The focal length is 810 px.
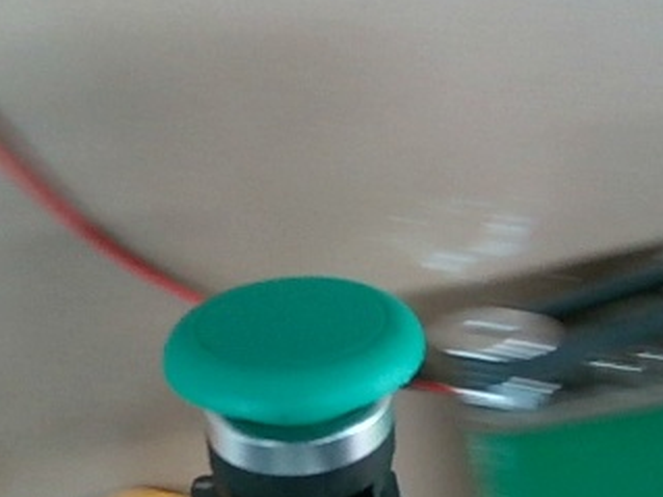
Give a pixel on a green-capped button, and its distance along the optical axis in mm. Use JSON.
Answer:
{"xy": [296, 352], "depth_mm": 119}

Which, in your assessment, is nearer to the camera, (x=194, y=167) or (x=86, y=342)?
(x=194, y=167)

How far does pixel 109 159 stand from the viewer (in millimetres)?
274

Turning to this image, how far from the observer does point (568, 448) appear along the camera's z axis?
232 millimetres

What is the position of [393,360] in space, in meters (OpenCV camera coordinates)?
(0.009, 0.017, 0.119)

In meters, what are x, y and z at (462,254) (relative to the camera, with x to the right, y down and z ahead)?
(0.047, 0.002, 0.285)

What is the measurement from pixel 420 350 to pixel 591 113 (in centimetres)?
17.1

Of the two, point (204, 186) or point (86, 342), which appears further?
point (86, 342)

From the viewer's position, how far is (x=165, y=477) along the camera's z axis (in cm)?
31.9

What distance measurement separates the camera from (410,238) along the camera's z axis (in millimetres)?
283

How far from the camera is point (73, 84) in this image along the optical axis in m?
0.265

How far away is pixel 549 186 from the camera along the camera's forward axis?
0.276m

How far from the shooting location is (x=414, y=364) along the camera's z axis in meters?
0.124

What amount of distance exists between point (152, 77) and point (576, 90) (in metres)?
0.139

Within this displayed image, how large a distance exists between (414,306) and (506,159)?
2.45 inches

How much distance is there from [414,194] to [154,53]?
0.097m

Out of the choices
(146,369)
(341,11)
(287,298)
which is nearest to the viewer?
(287,298)

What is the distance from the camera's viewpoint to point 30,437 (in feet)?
1.024
